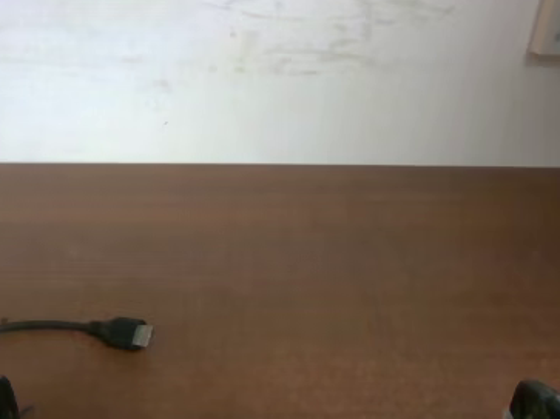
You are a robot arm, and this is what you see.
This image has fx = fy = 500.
(1) Report the depth value at pixel (5, 46). I need it in inches.
Solution: 21.6
(2) How much farther off is pixel (172, 301) than pixel (230, 364)? I need it in inches.
Solution: 2.2
(3) Could you check which is nearer to the camera, pixel (378, 328) or pixel (0, 259)?
Solution: pixel (378, 328)
(4) Pixel (172, 301) to pixel (230, 364), how far? I need it in inches.
Solution: 3.2
(5) Is pixel (395, 82) farther from the camera than pixel (144, 237)? Yes or no?
Solution: Yes.
